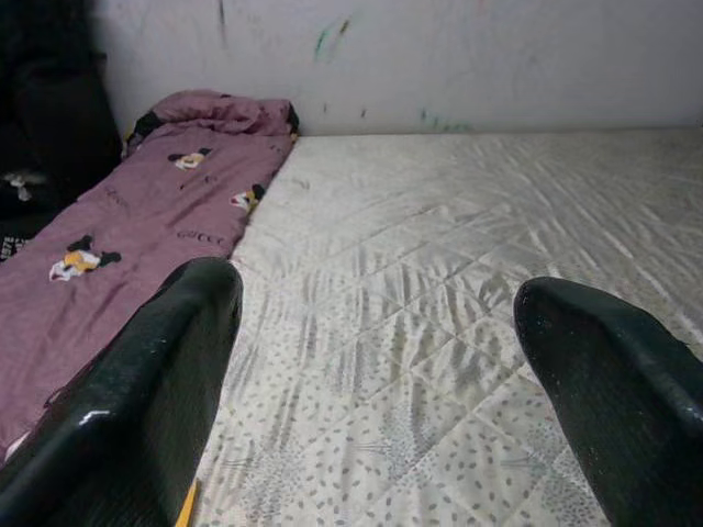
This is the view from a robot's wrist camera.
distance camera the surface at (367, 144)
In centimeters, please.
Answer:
130.4 cm.
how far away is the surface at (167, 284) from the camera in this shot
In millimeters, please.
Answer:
86 mm.
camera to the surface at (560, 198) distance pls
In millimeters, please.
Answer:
979 mm.
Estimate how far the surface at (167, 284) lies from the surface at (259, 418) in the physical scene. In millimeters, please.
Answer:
486 mm.
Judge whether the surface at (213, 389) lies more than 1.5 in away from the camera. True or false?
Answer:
True.
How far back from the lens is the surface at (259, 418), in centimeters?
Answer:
53.2 cm.
